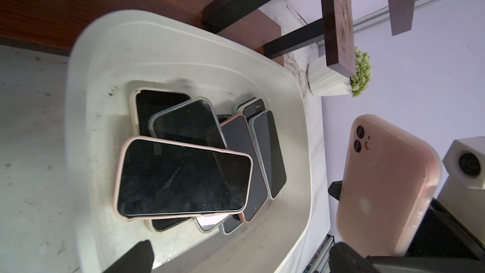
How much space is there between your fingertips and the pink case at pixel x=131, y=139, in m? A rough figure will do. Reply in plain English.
Straight-line range from the fingertips to the pink case at pixel x=131, y=139: 0.15 m.
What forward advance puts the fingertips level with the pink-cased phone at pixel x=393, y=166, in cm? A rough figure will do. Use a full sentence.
The along-axis distance from the fingertips to the pink-cased phone at pixel x=393, y=166 works out to 6 cm.
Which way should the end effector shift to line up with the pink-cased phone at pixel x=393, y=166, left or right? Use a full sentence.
Aligning the TCP with the pink-cased phone at pixel x=393, y=166 requires a shift to the right.
